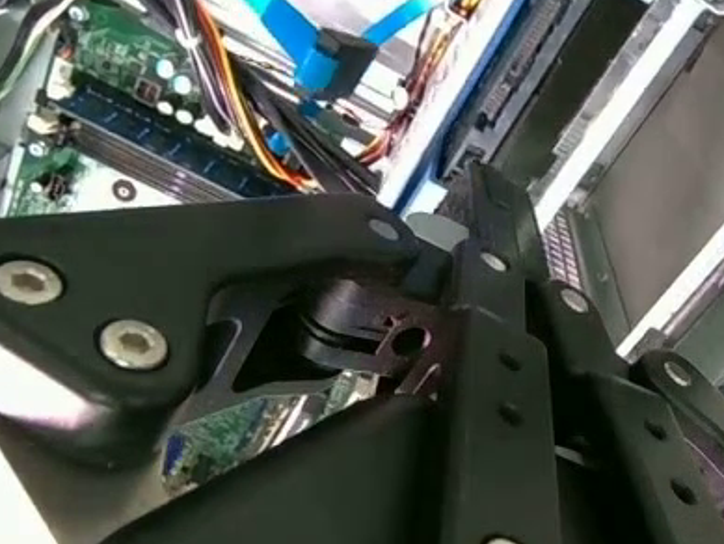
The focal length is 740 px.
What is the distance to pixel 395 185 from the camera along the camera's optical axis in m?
0.21

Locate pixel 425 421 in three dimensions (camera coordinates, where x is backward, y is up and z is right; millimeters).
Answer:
(-89, -18, 8)

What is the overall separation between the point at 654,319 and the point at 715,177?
74mm

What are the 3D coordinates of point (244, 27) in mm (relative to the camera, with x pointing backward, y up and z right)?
(-337, 111, -52)

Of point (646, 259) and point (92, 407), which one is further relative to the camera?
point (646, 259)

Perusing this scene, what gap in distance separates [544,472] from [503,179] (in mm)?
89

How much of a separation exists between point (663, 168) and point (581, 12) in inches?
5.17

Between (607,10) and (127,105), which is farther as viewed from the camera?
(127,105)

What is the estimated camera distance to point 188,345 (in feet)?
0.26

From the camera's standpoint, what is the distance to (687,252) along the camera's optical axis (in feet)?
0.78

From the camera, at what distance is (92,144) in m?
0.35

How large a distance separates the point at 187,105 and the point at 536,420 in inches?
11.20

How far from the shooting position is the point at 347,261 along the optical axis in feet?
0.35

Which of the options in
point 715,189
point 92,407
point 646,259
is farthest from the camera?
point 646,259

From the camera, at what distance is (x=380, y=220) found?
0.12 metres

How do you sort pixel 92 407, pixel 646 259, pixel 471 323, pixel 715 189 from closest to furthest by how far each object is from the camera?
1. pixel 92 407
2. pixel 471 323
3. pixel 715 189
4. pixel 646 259

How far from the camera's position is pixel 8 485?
0.235 feet

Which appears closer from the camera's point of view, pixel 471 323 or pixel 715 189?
pixel 471 323

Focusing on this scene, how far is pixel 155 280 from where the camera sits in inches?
3.37

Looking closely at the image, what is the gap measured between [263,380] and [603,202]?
25.5 cm

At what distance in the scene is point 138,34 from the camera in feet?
1.09

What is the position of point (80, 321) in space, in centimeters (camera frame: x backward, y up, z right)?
(-7.6, -0.5, -2.8)

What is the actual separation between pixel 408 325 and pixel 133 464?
51 mm
